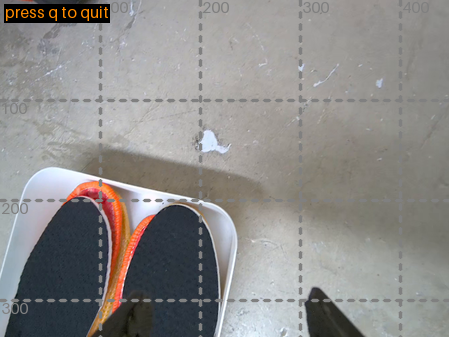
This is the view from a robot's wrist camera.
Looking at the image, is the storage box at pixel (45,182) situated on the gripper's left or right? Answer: Pretty sure it's left.
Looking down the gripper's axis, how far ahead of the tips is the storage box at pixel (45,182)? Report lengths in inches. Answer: Close to 4.2in.
